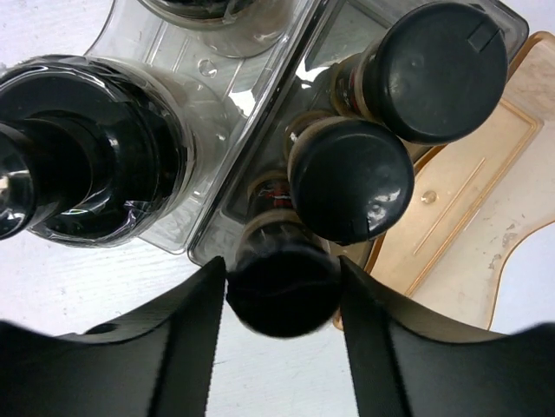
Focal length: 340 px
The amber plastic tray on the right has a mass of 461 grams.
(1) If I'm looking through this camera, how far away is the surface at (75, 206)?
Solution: 9.6 cm
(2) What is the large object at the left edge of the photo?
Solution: It is a clear container with a shiny black top, seen from above.
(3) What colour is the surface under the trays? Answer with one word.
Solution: White
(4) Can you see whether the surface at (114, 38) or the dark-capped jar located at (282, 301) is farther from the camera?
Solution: The surface at (114, 38)
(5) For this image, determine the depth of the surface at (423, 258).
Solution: 23.8 cm
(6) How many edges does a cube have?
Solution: A cube has twelve edges.
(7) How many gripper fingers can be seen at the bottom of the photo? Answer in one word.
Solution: Two
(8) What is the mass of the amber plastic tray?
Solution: The amber plastic tray has a mass of 461 grams.
